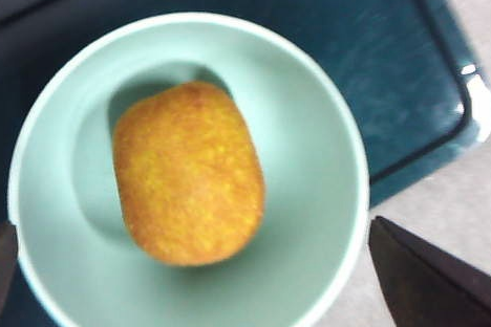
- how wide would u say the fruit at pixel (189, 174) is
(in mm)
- 56mm
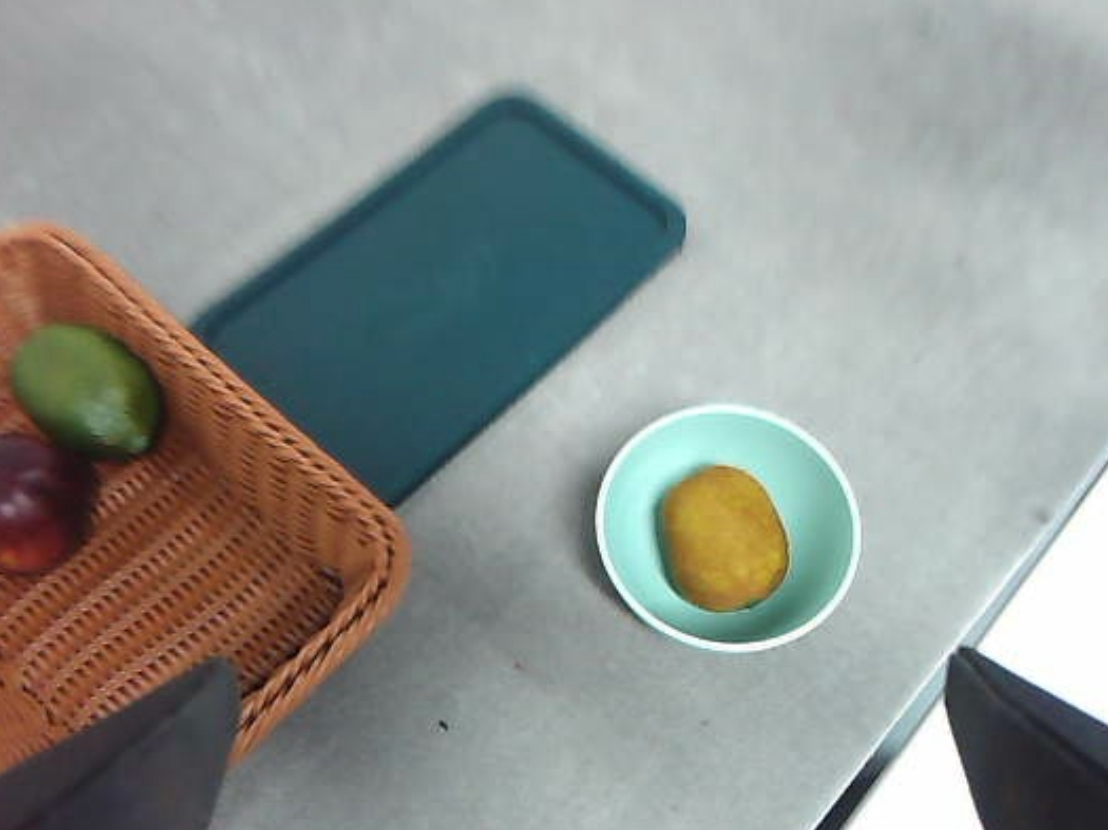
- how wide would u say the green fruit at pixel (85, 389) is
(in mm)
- 53mm
